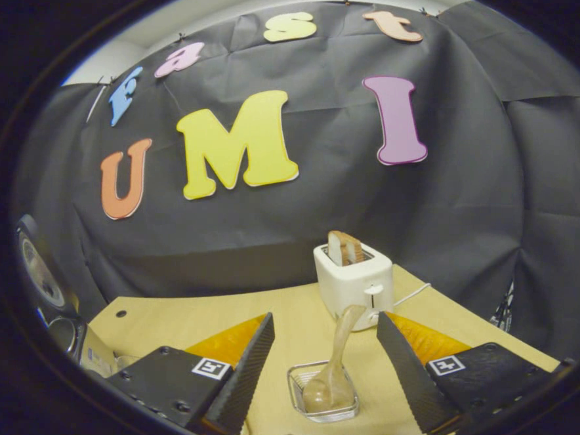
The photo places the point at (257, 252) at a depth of 59.4 cm.
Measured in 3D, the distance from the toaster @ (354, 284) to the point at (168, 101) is 89.0 cm.
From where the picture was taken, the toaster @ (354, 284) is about 34.2 cm away.
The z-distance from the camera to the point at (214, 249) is 59.8 cm.
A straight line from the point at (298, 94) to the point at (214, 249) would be 55.6 cm long.
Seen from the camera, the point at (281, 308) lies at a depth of 51.9 cm.
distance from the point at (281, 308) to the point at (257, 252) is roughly 18.7 cm
